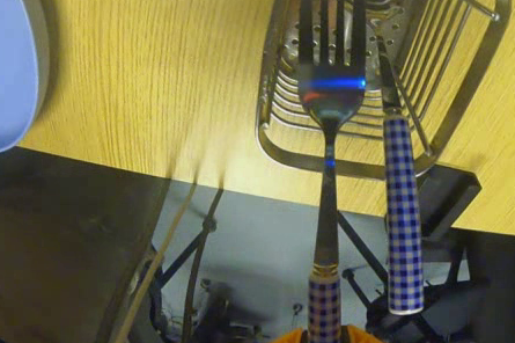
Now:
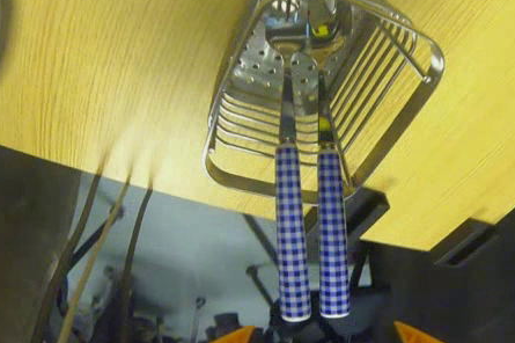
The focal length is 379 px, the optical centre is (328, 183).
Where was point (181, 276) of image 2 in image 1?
[277, 283]
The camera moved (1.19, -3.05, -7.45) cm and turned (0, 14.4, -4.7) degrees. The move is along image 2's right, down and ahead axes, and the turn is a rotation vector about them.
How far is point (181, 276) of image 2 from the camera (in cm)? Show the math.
Match in image 1: (277, 283)
Lens distortion: too large to triangulate
Depth by eye ≈ 165.8 cm
